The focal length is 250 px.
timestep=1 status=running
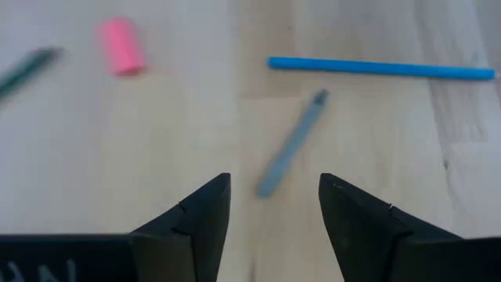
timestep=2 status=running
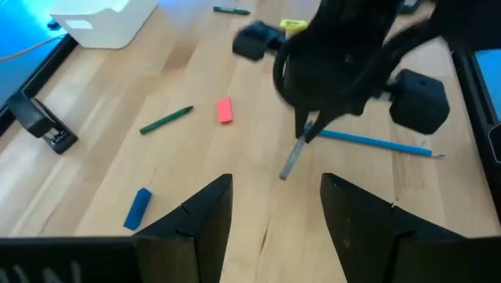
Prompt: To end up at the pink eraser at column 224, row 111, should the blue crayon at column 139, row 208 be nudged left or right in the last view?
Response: Right

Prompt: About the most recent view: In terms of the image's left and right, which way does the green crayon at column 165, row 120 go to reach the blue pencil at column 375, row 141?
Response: Right

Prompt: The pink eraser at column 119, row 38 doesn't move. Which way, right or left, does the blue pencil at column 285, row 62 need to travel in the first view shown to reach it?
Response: Left

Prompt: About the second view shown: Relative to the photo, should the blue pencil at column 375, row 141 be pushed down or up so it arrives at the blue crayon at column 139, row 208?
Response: Down

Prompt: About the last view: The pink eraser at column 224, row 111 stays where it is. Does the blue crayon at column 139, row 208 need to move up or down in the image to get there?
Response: Up

